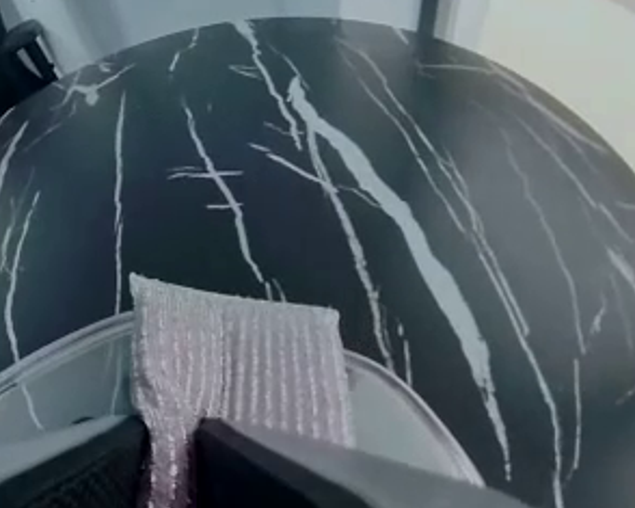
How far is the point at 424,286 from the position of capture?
186 millimetres

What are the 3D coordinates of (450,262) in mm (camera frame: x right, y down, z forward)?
(76, 5, 196)

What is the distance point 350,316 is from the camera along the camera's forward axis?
0.566 feet

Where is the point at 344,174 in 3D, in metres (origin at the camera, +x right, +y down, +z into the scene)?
(0.019, -0.053, 0.227)

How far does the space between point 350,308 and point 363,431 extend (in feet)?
0.196

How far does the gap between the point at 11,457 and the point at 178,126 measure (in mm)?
267

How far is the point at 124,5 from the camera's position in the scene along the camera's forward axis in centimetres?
59.8

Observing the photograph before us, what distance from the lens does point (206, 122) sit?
0.837 feet

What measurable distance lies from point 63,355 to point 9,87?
1.074 m

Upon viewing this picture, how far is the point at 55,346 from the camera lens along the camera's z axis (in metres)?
0.140

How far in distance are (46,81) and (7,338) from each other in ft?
2.664

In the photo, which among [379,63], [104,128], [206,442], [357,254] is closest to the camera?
[206,442]

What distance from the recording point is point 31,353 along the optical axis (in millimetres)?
134

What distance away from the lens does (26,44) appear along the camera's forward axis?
0.411 metres

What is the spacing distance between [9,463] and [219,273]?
0.464 ft

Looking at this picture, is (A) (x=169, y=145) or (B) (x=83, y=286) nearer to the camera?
(B) (x=83, y=286)

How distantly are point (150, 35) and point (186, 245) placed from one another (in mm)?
762

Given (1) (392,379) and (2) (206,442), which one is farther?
(1) (392,379)

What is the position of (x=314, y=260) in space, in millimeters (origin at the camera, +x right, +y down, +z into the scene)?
(-2, 4, 188)

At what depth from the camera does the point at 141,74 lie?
0.310m

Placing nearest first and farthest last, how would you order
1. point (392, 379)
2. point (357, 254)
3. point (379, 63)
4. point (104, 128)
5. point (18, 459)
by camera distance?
1. point (18, 459)
2. point (392, 379)
3. point (357, 254)
4. point (104, 128)
5. point (379, 63)

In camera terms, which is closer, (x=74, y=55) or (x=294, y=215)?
(x=294, y=215)

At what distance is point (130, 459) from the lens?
3.08 inches
